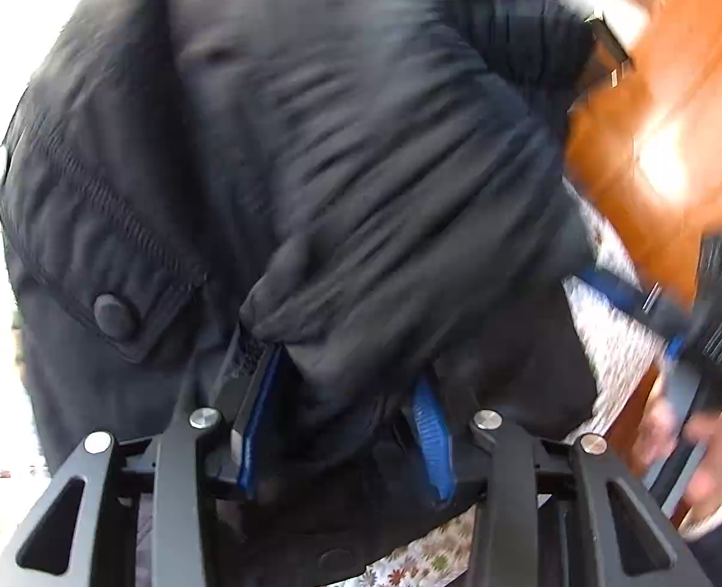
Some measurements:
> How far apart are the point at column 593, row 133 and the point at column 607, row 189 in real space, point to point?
Around 0.27m
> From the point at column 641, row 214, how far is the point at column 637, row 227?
Around 0.06m
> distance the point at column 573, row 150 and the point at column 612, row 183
Around 0.24m
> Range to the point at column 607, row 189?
Around 1.35m
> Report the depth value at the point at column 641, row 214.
Around 1.28m
